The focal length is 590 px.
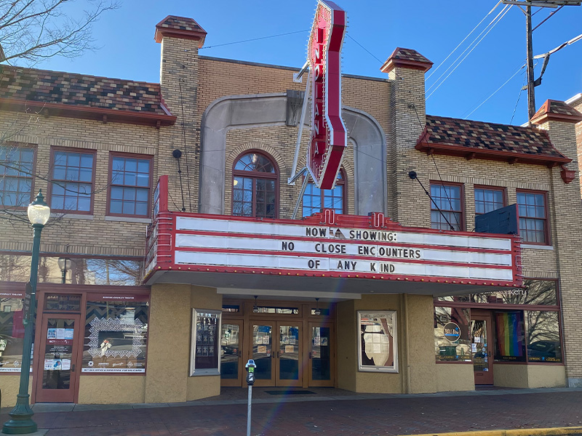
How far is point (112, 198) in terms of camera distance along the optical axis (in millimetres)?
16068

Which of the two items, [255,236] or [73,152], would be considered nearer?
[255,236]

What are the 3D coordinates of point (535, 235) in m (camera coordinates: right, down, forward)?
(8.18, 0.60, 19.96)

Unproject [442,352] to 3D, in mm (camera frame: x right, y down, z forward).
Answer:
(4617, 4108, 18150)

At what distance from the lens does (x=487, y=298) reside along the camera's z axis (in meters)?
19.1

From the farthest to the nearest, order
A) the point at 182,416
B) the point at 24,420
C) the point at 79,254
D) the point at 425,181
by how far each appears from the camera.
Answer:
the point at 425,181 → the point at 79,254 → the point at 182,416 → the point at 24,420

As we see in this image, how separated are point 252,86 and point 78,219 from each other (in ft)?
21.1

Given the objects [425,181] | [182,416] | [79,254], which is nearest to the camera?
[182,416]

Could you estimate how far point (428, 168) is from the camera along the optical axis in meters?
19.0

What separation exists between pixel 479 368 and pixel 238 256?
10.3 m

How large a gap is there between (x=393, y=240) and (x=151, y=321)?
21.5 ft

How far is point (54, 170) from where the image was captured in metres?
15.8

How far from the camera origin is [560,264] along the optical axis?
19718mm

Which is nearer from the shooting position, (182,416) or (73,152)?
(182,416)

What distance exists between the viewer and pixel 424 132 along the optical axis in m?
18.9

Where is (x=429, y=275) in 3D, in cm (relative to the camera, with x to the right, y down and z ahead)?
(341, 142, 1465)

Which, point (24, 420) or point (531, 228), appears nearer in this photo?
point (24, 420)

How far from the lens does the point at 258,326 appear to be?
18555 mm

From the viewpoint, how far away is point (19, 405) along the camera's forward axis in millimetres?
11058

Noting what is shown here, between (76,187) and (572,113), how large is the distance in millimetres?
16598

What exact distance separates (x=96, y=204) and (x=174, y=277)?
3218mm

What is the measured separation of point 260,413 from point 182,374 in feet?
9.93

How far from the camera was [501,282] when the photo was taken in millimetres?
15226
